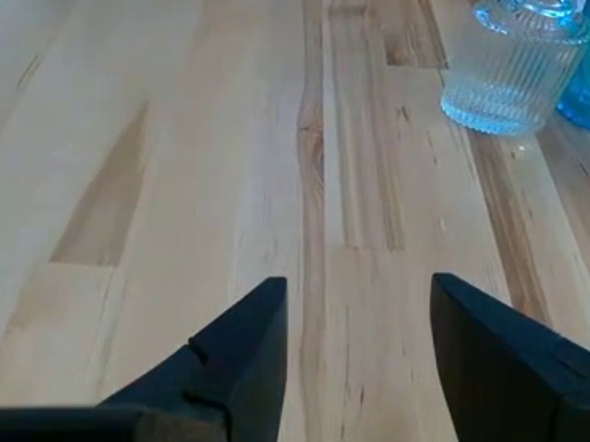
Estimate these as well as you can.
camera depth of the spot at pixel (212,103): 12.3 inches
range to the spot at pixel (111,380): 8.1 inches
camera depth of the spot at pixel (289,332): 8.8 inches
distance camera to the spot at pixel (37,202): 10.2 inches
d(the spot at pixel (37,202), the spot at pixel (55,242)): 1.1 inches
lens-to-spot at pixel (55,242) distance: 9.6 inches
the spot at pixel (558,66) distance from lens: 11.0 inches
